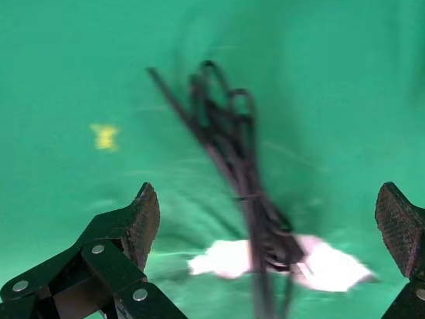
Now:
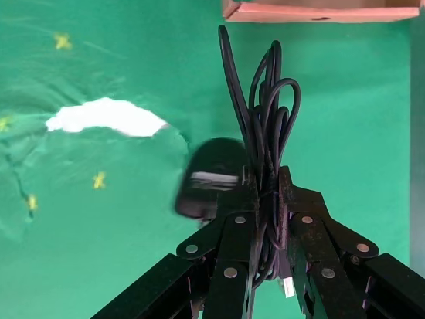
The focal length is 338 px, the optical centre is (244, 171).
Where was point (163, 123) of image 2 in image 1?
[365, 272]
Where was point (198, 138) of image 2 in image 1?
hidden
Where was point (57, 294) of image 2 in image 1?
out of view
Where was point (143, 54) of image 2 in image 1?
[350, 163]
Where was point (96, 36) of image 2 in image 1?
[285, 134]
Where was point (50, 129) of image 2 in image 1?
[195, 272]
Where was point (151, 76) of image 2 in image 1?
[357, 196]
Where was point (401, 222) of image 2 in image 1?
out of view
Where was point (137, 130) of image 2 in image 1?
[324, 280]
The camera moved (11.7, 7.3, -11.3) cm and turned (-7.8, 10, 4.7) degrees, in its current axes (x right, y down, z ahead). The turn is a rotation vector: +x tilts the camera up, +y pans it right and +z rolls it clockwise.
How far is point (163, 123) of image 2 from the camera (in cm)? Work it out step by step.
Same point in image 1: (365, 272)
Lens distortion: small
Without the rotation = (365, 272) rotated by (7.8, -10, -4.7) degrees = (305, 213)
Shift in x = 305 - 163 = 142 px
Pixels from centre = 305 - 244 = 61 px
Depth = (focal length × move right - pixels from centre × move ahead) / shift = (338 × 11.7 - 61 × (-11.3)) / 142 = (3954.6 - (-689.3)) / 142 = 4643.9 / 142 = 32.7 cm
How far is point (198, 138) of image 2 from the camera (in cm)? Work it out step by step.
Same point in image 1: hidden, so can't triangulate
Depth by eye ≈ 33.9 cm
